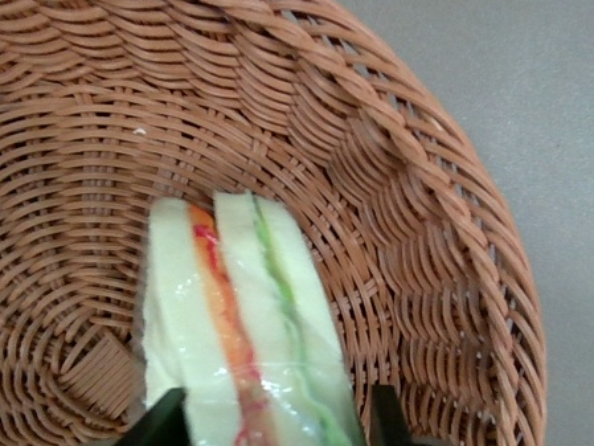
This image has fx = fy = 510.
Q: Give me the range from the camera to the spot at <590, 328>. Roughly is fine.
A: Depth: 0.20 m.
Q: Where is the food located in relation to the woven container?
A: Inside the woven container
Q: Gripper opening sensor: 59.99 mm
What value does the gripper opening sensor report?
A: 59.99 mm
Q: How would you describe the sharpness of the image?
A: Slightly soft and grainy
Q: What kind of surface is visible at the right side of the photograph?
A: A plain, smooth grey surface is visible there.
